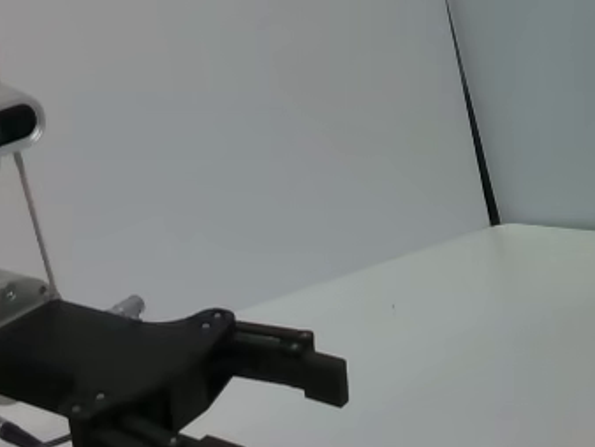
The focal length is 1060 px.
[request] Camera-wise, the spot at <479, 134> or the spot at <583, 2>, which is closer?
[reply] the spot at <583, 2>
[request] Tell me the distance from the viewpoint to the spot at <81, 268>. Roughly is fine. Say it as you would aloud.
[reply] eight hundred fifty-two millimetres
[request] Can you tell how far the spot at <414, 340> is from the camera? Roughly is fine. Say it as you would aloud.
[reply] seven hundred three millimetres
